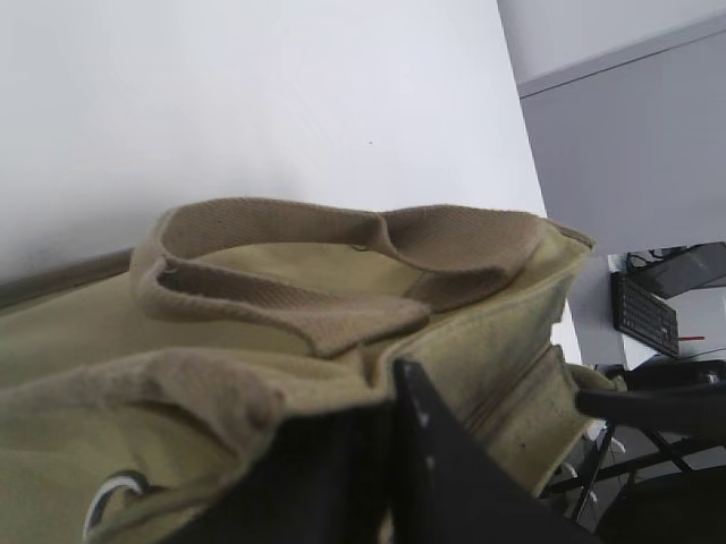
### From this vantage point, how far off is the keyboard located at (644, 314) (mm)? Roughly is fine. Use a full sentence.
The keyboard located at (644, 314) has a depth from the camera of 1544 mm.

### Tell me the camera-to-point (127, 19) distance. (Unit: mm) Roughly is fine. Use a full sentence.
Seen from the camera, point (127, 19) lies at a depth of 310 mm.

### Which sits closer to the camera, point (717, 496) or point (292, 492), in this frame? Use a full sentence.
Out of point (717, 496) and point (292, 492), closest to the camera is point (292, 492).

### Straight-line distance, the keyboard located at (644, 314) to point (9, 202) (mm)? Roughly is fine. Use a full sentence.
The vector from the keyboard located at (644, 314) to point (9, 202) has a length of 1604 mm.

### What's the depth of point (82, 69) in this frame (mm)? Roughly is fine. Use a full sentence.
Point (82, 69) has a depth from the camera of 287 mm.

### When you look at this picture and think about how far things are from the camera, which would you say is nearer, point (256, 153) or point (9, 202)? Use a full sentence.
Of point (256, 153) and point (9, 202), the lower depth value goes to point (9, 202).

